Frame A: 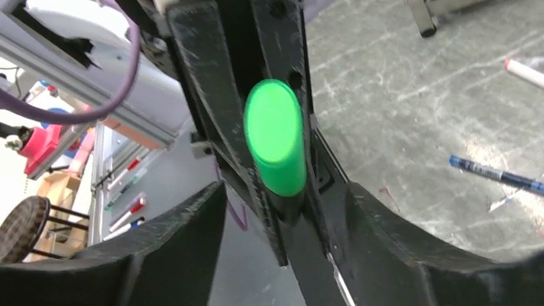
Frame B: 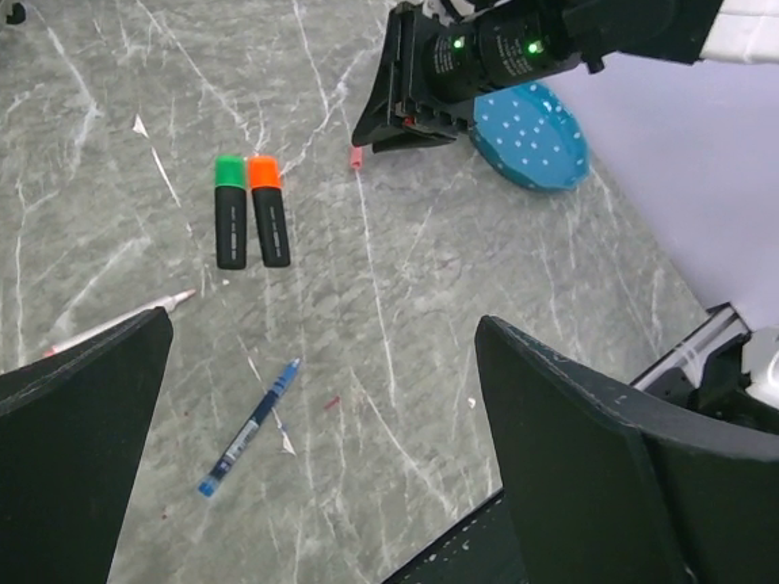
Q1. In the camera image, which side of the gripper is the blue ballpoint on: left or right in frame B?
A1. left

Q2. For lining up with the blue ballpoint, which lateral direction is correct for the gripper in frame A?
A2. right

